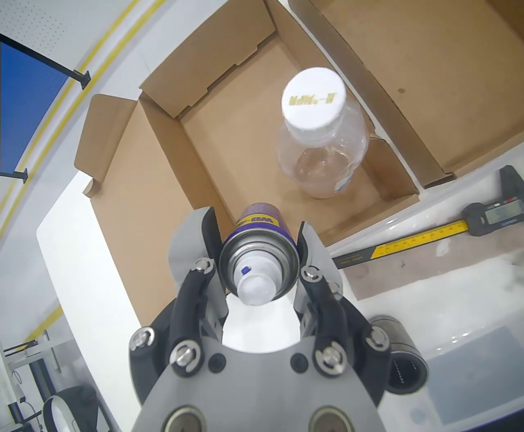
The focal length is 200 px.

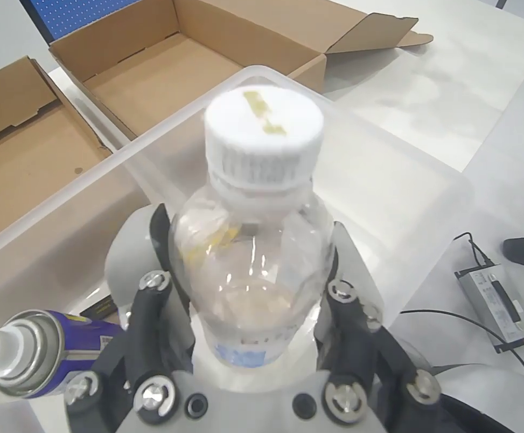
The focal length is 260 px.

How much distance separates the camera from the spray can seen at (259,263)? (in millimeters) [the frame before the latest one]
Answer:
The spray can seen at (259,263) lies at roughly 98mm from the camera.
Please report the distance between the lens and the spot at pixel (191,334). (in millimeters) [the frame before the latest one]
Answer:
The spot at pixel (191,334) appears at a camera distance of 68mm.
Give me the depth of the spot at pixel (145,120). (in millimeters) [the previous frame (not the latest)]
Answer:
The spot at pixel (145,120) appears at a camera distance of 274mm.
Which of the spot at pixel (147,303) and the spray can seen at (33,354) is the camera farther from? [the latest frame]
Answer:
Given the spot at pixel (147,303) and the spray can seen at (33,354), the farther one from the lens is the spray can seen at (33,354).
